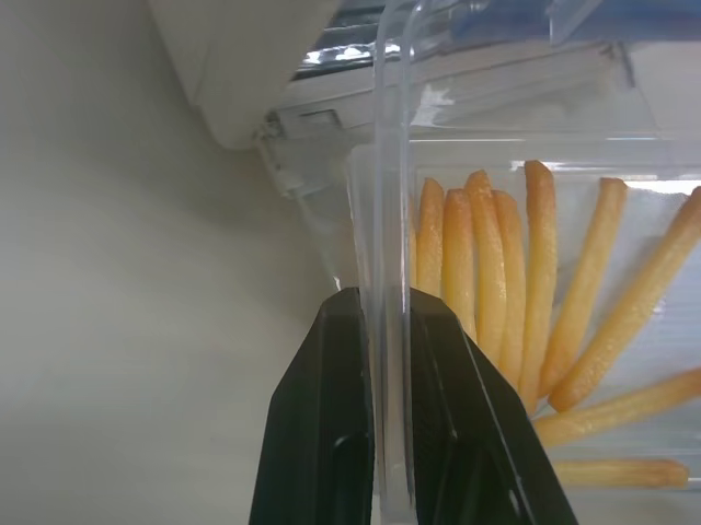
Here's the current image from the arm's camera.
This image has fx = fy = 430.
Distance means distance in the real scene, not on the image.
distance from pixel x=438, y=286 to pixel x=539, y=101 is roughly 113 millimetres
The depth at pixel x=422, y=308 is 80 millimetres.
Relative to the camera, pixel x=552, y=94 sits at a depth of 181 millimetres.
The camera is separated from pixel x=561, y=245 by 129 millimetres.
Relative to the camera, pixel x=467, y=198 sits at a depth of 119 millimetres.
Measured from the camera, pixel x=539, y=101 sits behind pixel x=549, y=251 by 59 millimetres.
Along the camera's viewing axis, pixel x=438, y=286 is 114 millimetres out.
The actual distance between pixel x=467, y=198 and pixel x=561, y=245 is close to 35 millimetres.
